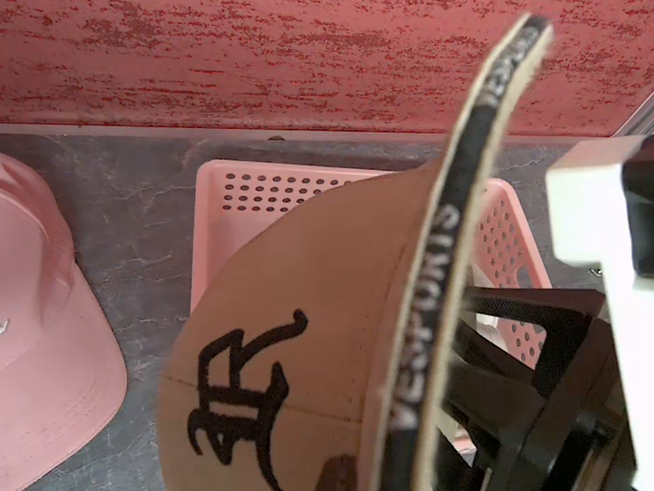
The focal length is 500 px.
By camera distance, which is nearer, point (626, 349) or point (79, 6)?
point (626, 349)

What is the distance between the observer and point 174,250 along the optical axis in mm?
509

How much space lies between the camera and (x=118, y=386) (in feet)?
1.401

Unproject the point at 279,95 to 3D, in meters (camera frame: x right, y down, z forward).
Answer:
(-0.056, -0.172, 0.598)

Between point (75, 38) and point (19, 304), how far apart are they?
24.8cm

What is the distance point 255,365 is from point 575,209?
91mm

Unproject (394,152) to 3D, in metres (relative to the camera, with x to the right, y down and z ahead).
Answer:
(0.091, -0.116, 0.647)

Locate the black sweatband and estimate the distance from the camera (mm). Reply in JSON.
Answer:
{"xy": [438, 292], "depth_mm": 69}

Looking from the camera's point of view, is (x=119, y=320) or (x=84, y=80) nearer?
(x=119, y=320)

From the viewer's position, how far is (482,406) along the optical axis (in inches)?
6.49

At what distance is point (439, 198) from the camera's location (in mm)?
72

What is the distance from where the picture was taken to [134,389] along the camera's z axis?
441 mm

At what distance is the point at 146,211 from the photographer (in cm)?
52.3

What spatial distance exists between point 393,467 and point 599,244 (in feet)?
0.299

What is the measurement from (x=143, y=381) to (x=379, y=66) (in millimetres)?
405

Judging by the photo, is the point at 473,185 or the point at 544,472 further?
the point at 544,472

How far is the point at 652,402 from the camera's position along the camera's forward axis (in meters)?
0.133

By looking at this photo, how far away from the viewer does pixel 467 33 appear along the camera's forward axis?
56.8cm
